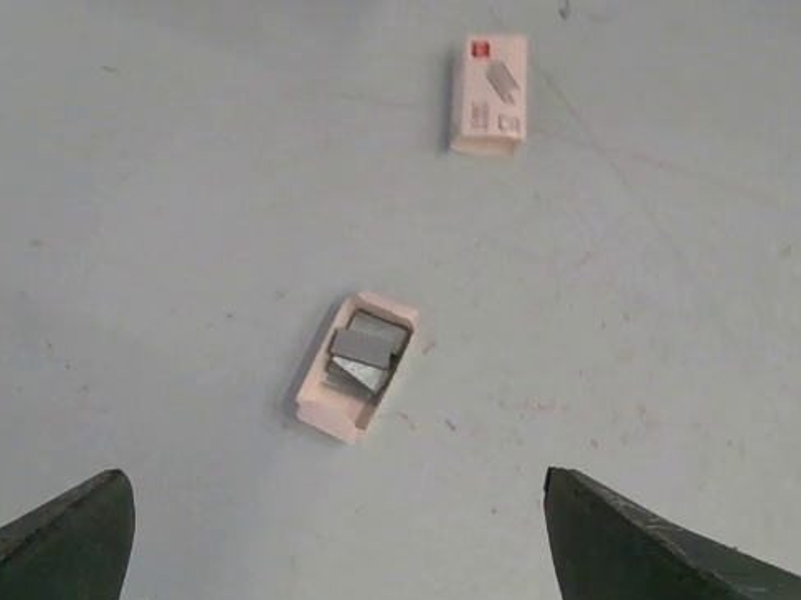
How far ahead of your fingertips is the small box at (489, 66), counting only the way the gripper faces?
9.9 in
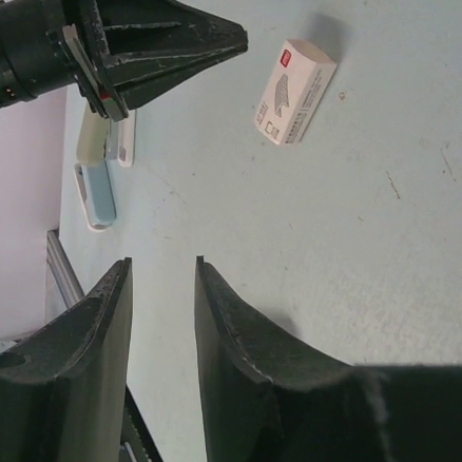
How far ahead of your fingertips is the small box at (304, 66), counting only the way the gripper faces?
5.3 in
